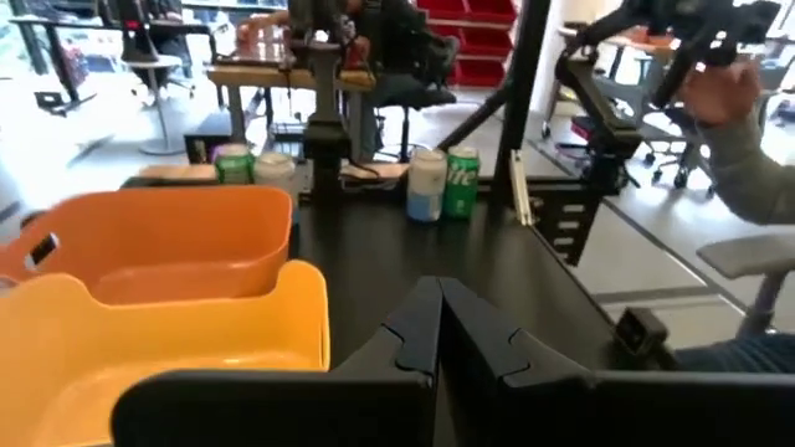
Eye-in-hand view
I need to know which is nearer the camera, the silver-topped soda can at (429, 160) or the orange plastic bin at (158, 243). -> orange plastic bin
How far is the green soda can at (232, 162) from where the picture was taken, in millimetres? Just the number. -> 633
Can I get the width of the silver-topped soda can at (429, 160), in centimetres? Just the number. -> 6.1
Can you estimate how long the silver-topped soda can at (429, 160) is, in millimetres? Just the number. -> 127
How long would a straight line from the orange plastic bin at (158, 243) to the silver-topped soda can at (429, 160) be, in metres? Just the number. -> 0.427
